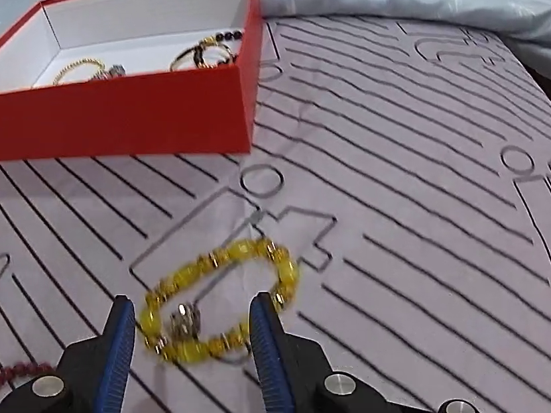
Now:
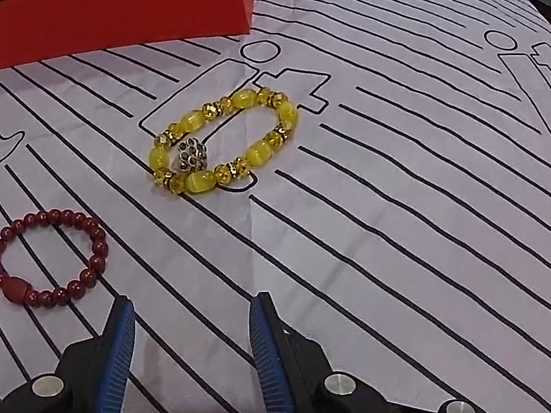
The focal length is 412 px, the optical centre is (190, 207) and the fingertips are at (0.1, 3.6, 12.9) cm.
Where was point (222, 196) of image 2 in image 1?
[215, 368]
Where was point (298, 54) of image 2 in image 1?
[303, 186]
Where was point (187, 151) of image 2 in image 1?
[180, 320]
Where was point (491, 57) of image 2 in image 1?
[506, 185]
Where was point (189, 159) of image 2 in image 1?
[182, 329]
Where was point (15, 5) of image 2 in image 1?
out of view
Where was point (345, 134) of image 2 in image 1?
[348, 299]
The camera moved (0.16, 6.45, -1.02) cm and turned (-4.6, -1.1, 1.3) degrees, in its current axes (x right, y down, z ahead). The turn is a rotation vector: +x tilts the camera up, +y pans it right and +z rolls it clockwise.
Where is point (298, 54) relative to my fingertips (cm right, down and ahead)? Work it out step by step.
Same point in image 1: (303, 186)
Lens distortion: too large to triangulate
Depth ~ 24.0 cm
Right of the camera ~ 6.8 cm
Down from the camera ~ -9.6 cm
From the fingertips = (right, down, depth) - fingertips = (6.8, -9.6, 24.0) - (0.1, 3.6, 12.9) = (6.7, -13.2, 11.1) cm
Between the fingers? no
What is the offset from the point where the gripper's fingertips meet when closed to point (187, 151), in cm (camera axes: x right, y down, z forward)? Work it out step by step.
Same point in image 1: (180, 320)
Lens distortion: small
Without the rotation = (180, 320) rotated by (4.6, 1.1, -1.3) degrees = (190, 285)
Shift in y = 285 - 151 = 134 px
Pixels from centre = 285 - 207 = 78 px
Depth = (focal length * move down - pixels from centre * move ahead) / shift = (412 * 6.45 - 78 * (-1.02)) / 134 = (2657.4 - (-79.56)) / 134 = 2736.96 / 134 = 20.4 cm
Right of the camera = (x - centre x) * depth / focal length = (187 - 190) * 20.4 / 412 = -0.1 cm
Down from the camera = (y - centre y) * depth / focal length = (151 - 207) * 20.4 / 412 = -2.8 cm
From the fingertips = (right, down, depth) - fingertips = (-0.1, -2.8, 20.4) - (0.1, 3.6, 12.9) = (-0.2, -6.4, 7.5) cm
Between the fingers? no
